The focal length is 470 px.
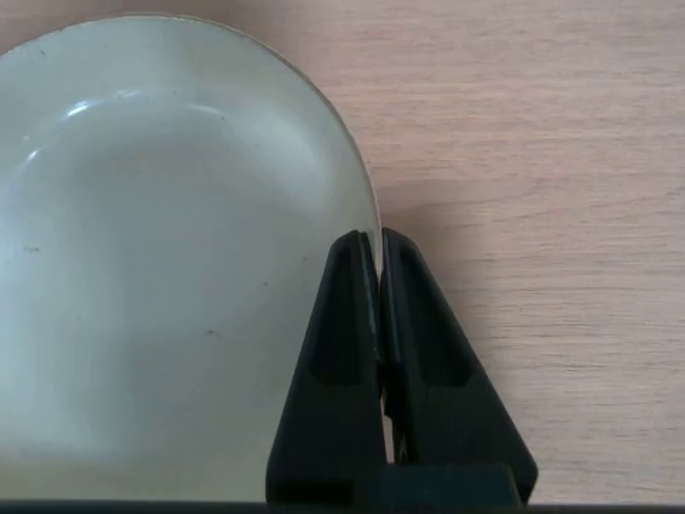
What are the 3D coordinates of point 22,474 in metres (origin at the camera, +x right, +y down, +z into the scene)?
(-0.095, 0.065, 0.136)

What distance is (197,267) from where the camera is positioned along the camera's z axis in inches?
5.79

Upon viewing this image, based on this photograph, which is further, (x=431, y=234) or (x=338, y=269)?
(x=431, y=234)

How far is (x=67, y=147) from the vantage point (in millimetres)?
151

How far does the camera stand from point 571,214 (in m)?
0.15

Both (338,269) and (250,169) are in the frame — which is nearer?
(338,269)

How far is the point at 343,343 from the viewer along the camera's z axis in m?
0.09

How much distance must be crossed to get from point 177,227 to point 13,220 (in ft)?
0.18

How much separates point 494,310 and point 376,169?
0.06m

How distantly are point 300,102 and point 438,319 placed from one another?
0.248 feet

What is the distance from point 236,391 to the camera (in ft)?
0.46

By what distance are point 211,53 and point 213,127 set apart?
22mm

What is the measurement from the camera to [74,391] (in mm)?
146

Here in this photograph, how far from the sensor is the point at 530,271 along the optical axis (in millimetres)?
148

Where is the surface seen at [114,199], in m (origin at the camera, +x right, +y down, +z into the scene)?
(-0.074, -0.019, 0.151)

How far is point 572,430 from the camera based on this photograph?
0.447 ft

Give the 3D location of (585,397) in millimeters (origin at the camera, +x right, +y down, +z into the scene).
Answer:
(72, 42, 138)

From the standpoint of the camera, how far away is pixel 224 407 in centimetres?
14.2

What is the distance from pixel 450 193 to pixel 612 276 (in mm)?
57

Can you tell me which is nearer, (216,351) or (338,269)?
(338,269)

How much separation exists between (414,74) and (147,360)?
0.13 meters
